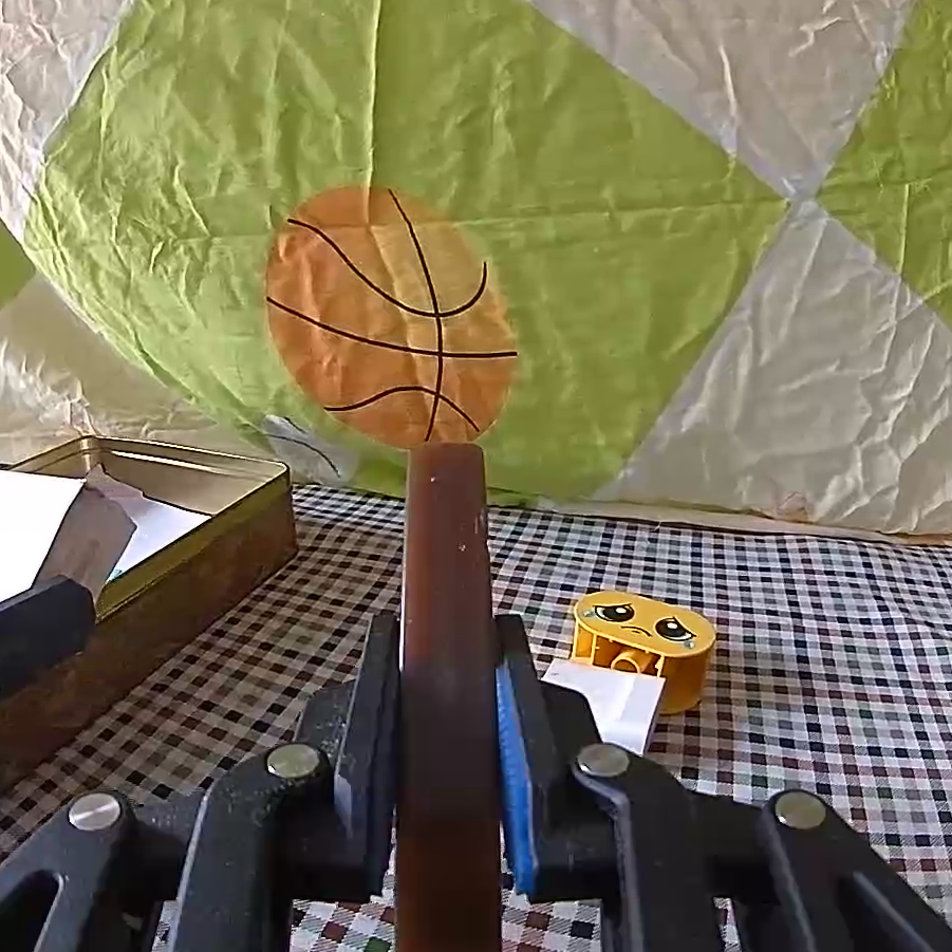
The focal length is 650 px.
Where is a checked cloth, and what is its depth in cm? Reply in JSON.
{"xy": [851, 661], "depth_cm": 25.9}
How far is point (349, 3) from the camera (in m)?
0.314
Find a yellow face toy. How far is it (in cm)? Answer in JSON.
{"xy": [628, 633], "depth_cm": 25.2}
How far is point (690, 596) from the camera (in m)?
0.326
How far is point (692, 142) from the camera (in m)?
0.307
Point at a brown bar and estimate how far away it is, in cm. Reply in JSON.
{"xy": [445, 771], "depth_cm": 9.1}
